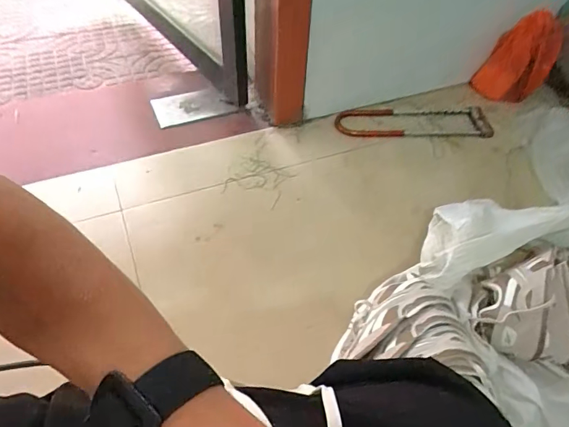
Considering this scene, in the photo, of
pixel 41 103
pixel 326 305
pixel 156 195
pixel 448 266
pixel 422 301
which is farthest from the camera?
pixel 41 103

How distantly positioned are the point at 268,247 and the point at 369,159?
0.344 m

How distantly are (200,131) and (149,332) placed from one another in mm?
943

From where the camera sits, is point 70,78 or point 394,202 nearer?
point 394,202

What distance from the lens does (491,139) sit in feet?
3.632

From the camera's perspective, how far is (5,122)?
3.508 feet

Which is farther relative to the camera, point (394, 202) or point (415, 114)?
point (415, 114)

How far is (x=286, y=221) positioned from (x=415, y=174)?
326 mm

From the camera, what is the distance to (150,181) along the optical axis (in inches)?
38.81

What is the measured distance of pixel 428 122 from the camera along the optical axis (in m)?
1.115

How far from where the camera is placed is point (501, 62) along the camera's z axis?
115.0cm

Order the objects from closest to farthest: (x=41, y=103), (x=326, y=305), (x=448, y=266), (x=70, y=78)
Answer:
(x=448, y=266) → (x=326, y=305) → (x=41, y=103) → (x=70, y=78)

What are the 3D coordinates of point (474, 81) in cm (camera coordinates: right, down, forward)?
(51.4, -35.6, 118.8)

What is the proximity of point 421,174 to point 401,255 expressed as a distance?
0.804 feet

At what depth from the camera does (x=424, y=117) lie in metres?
1.127

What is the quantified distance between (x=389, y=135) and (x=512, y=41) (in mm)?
406

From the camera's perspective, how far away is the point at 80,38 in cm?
153.1

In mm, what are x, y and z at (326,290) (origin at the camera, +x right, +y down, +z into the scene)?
(78, 143, 811)

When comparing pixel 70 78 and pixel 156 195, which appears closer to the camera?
pixel 156 195

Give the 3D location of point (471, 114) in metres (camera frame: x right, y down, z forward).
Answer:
(0.472, -0.249, 1.105)

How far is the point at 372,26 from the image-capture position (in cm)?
104.9

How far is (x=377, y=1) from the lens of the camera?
102.7cm

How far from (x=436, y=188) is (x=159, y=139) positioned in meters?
0.671
